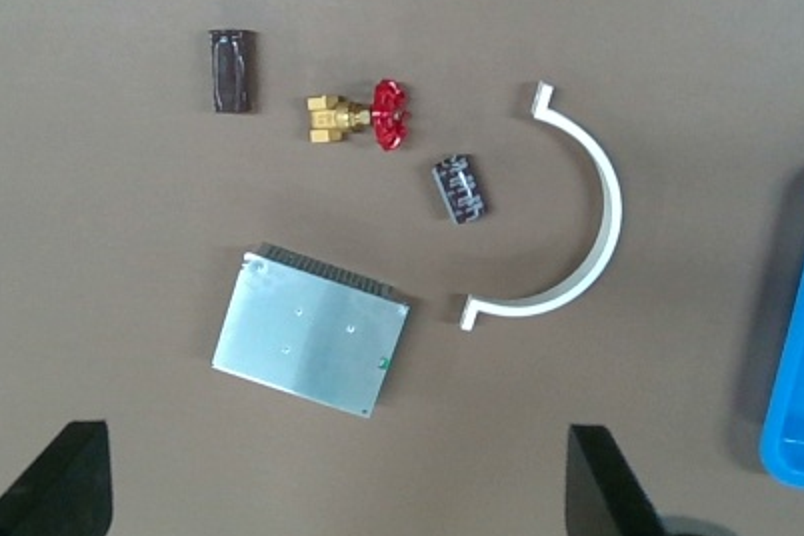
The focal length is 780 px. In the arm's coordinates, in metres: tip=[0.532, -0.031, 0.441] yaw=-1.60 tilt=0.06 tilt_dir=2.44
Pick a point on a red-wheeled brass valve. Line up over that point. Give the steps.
Red-wheeled brass valve: pixel (333, 117)
Going straight down, the gripper lands at: (395, 175)
Error right in the picture ~ -0.045 m
Error up in the picture ~ 0.048 m
Picture right, in the arm's axes = (cos(yaw), sin(yaw)) = (cos(-1.60), sin(-1.60)) = (-0.029, -1.000)
Picture up, in the arm's axes = (-sin(yaw), cos(yaw)) = (1.000, -0.029)
Move = error right * picture right + error up * picture up = -0.045 * (-0.029, -1.000) + 0.048 * (1.000, -0.029) = (0.049, 0.044) m
New position = tip + move = (0.532, -0.031) + (0.049, 0.044) = (0.581, 0.013) m
Distance to move = sqrt(0.049**2 + 0.044**2) = 0.066 m
Lined up before moving (within 0.02 m)? 0.066 >= 0.02, so no
